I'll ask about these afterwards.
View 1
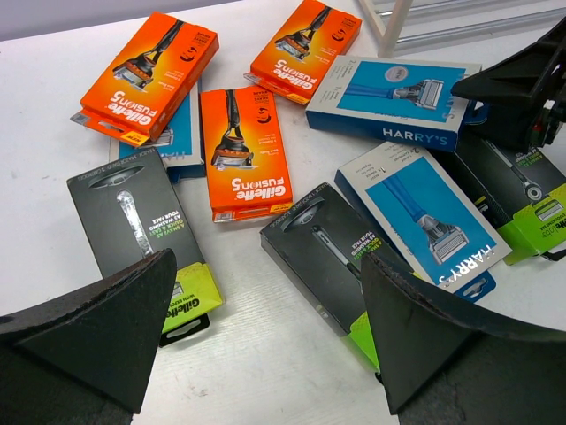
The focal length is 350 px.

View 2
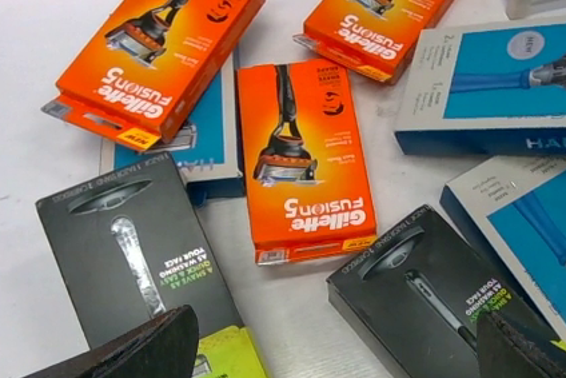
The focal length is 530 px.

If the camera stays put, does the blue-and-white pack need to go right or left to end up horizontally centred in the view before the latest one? left
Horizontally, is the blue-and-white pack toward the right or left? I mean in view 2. right
